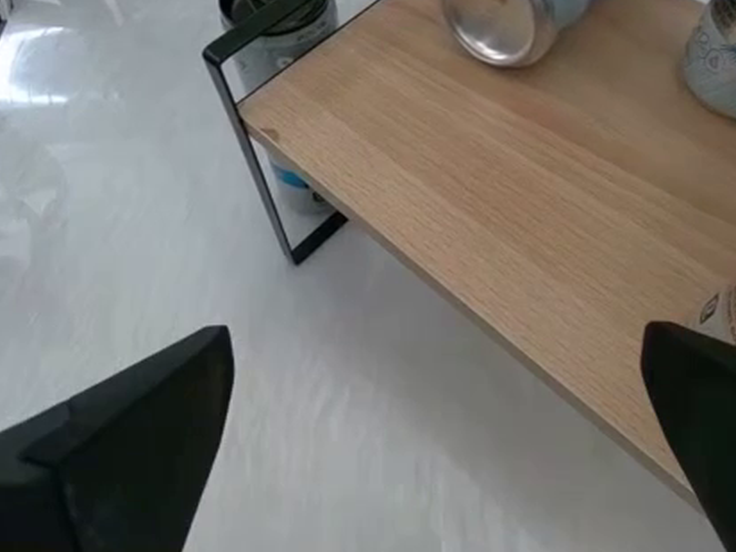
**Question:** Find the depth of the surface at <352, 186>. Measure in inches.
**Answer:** Maybe 9.3 inches.

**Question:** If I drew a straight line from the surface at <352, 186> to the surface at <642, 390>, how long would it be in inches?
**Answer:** Approximately 5.2 inches.

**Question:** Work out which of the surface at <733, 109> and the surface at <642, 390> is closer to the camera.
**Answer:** The surface at <642, 390> is in front.

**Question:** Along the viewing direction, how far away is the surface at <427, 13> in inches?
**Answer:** 10.9 inches, roughly.

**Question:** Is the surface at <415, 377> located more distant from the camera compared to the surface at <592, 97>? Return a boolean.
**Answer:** True

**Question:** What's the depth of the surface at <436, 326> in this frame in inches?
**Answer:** The depth is 14.5 inches.

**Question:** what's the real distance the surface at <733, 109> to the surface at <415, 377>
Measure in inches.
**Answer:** Best guess: 8.6 inches.

